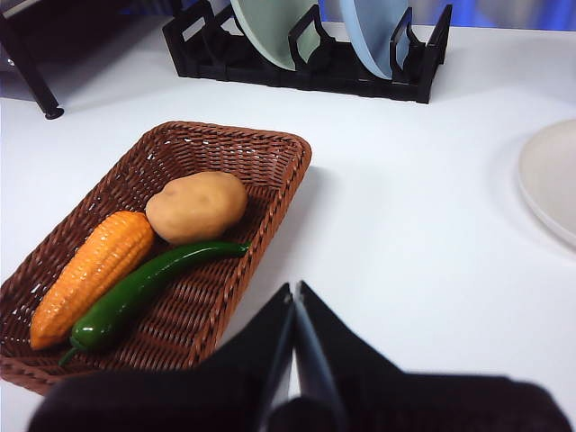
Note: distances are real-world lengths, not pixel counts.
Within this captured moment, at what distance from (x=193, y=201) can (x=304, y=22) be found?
366 millimetres

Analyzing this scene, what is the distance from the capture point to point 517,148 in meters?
0.46

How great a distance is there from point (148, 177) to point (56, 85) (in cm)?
41.9

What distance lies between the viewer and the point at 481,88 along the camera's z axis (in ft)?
1.81

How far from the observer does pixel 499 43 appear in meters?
0.63

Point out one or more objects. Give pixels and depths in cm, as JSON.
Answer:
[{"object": "dark green cucumber", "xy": [144, 287], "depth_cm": 33.5}, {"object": "tan potato", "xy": [197, 206], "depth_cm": 35.5}, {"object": "orange corn", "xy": [93, 274], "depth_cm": 33.4}, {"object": "basket", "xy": [220, 297], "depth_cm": 29.2}]

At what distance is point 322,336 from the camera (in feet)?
0.30

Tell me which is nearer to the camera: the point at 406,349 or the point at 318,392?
the point at 318,392

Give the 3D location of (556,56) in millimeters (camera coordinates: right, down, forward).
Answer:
(378, -229, 587)

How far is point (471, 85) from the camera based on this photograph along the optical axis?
56.1 centimetres

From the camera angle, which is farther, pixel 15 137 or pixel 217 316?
pixel 15 137

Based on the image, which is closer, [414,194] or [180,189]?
[180,189]

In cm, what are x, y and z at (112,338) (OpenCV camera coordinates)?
(-14.0, 9.6, 31.4)

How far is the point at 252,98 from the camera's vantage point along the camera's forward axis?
0.61 m

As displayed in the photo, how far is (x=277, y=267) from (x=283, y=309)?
284mm

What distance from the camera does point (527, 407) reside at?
5.3cm

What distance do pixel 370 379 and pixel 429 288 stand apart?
31.8 cm

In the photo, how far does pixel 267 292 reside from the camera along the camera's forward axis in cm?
37.2
